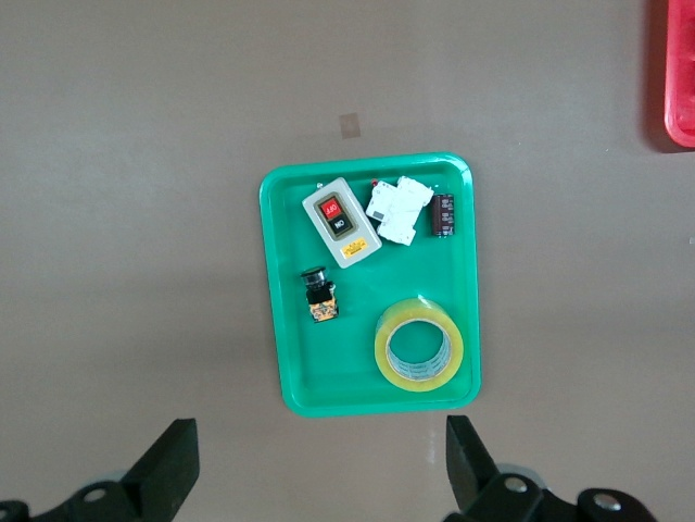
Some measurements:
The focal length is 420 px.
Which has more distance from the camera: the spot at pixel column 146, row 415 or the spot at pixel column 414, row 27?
Probably the spot at pixel column 146, row 415.
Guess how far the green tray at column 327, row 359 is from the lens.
The green tray at column 327, row 359 sits about 58.0cm away.
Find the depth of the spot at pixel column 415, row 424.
Approximately 59.3cm.
